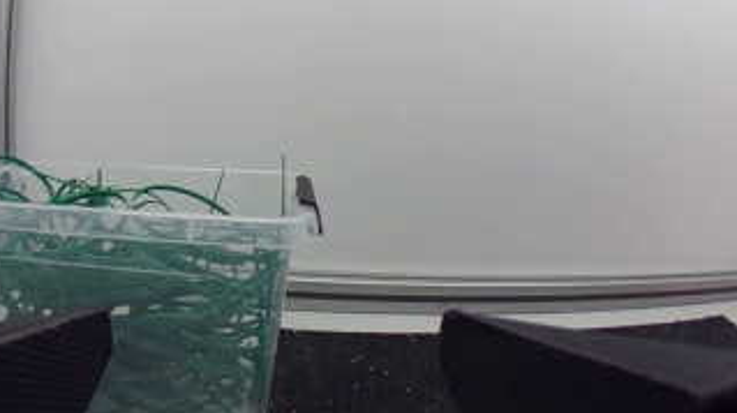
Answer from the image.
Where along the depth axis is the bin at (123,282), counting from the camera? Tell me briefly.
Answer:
It's 11.5 inches away.
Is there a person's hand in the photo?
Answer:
No, there isn't.
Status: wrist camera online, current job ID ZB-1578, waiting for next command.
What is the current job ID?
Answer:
The current job ID is ZB-1578.
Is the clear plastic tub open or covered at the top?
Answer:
Open at the top
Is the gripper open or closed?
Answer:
The gripper is open.
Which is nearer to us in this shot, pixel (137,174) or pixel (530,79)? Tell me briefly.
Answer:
Pixel (137,174), I think.
